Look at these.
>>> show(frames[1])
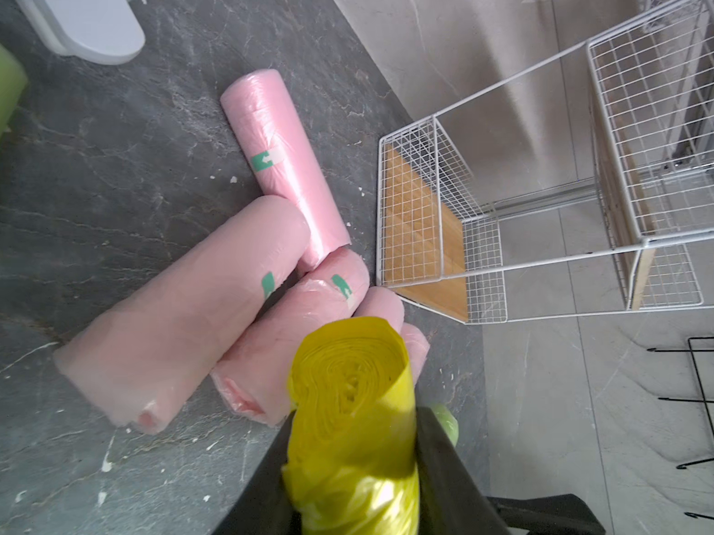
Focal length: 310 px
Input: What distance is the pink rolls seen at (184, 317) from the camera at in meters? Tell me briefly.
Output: The depth is 0.145 metres.
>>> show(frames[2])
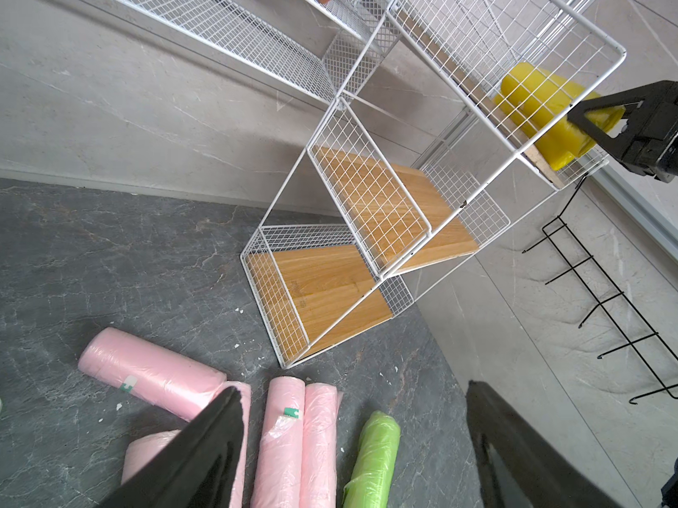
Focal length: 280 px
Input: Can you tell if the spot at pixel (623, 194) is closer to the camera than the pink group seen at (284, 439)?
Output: nope
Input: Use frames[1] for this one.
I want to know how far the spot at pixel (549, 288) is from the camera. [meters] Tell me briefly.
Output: I'd say 0.686 metres.
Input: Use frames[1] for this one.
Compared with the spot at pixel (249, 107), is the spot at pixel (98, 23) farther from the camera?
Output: nope
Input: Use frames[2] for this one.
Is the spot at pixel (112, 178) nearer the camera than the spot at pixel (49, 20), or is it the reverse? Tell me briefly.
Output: The spot at pixel (49, 20), by the look of it.
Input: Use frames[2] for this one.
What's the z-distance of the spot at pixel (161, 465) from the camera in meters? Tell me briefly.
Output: Roughly 0.069 metres.
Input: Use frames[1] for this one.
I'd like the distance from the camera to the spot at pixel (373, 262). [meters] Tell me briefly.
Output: It's 0.363 metres away.
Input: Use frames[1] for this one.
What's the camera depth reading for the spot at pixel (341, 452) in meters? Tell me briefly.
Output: I'd estimate 0.070 metres.
